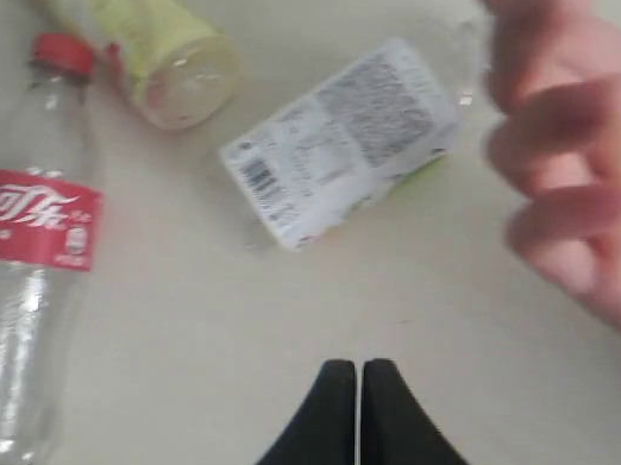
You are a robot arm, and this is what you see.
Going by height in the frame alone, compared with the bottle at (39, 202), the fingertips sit lower.
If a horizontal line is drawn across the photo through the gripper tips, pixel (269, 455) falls below it.
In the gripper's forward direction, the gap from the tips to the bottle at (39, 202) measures 18.8 cm.
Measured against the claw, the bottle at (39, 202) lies left.
